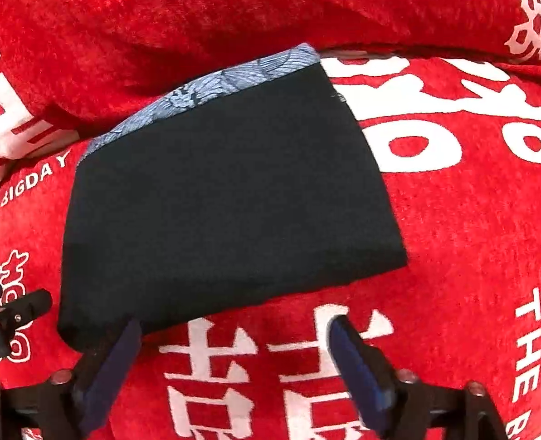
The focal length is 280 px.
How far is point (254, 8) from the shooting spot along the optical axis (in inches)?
8.30

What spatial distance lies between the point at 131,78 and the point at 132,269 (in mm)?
243

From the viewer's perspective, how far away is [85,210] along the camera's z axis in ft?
0.673

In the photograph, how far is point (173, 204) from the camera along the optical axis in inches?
7.31

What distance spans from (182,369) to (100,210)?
0.502ft

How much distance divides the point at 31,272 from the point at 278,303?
337 millimetres

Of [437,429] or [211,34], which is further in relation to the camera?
[211,34]

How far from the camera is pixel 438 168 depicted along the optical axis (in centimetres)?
22.3

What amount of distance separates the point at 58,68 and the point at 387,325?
16.66 inches

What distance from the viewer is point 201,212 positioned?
0.178 m

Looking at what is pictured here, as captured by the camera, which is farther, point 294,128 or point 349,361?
point 294,128

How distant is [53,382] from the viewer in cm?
5.4

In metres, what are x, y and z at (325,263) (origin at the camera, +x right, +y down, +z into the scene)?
(0.031, 0.024, 0.152)

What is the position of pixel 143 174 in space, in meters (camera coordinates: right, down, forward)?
(-0.098, -0.038, 0.201)

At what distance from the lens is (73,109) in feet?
0.864

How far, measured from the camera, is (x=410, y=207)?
0.217m

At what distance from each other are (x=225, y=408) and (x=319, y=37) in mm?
375

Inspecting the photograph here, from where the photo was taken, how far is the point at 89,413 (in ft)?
0.172

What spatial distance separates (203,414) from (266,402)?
5.9 cm

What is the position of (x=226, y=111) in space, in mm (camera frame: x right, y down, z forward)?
(-32, -84, 204)

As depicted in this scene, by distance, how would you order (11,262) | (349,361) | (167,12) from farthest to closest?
(11,262) > (167,12) > (349,361)

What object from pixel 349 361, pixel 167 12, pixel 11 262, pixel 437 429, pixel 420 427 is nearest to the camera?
pixel 420 427

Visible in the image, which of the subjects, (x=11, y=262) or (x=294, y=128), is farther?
(x=11, y=262)
